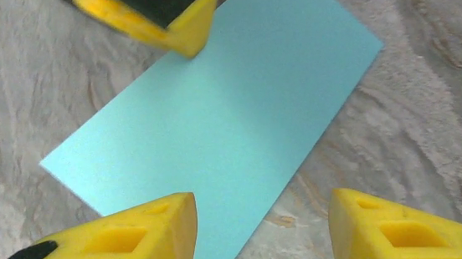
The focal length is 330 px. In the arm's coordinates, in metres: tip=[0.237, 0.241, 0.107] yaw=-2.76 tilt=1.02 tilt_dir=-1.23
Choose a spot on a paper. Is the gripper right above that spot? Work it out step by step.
Paper: at (220, 126)
Going straight down, the gripper lands at: (253, 246)
Offset right in the image ≈ -0.018 m
Offset up in the image ≈ 0.056 m
Image right, in the arm's axes = (cos(yaw), sin(yaw)) = (cos(-2.76), sin(-2.76)) = (-0.928, -0.372)
Image up, in the arm's axes = (-sin(yaw), cos(yaw)) = (0.372, -0.928)
Move = offset right * image right + offset up * image up = -0.018 * (-0.928, -0.372) + 0.056 * (0.372, -0.928) = (0.038, -0.045) m
Target = tip + move = (0.237, 0.241) + (0.038, -0.045) = (0.275, 0.196) m
Length of the move = sqrt(0.038^2 + (-0.045)^2) = 0.059 m
Lined up (within 0.02 m)? 0.059 >= 0.02, so no
